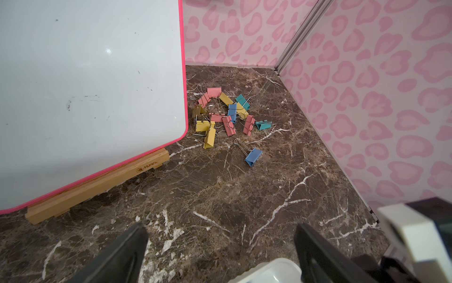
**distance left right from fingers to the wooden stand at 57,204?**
Just about 21.8 cm left.

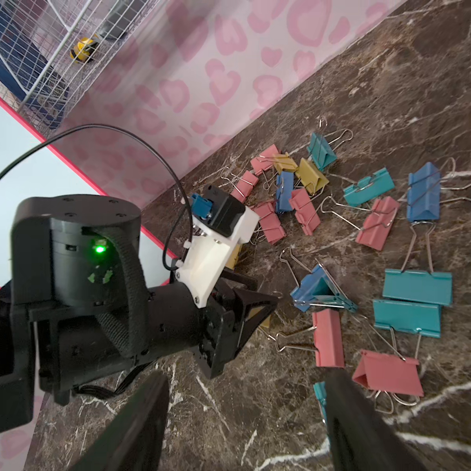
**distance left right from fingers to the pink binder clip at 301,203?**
Just about 6.9 cm right.

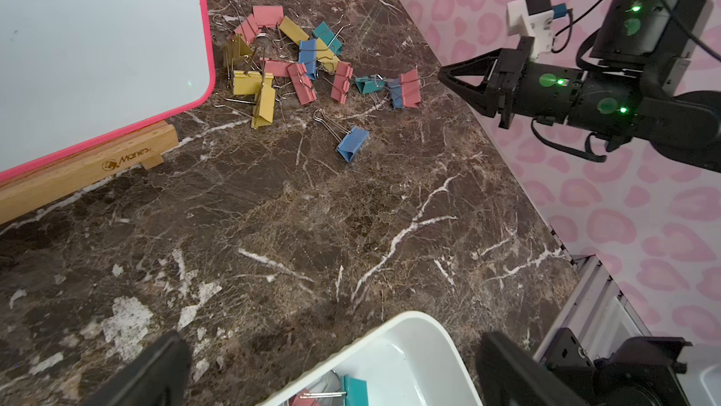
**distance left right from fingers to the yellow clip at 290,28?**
Just about 6.5 cm left.

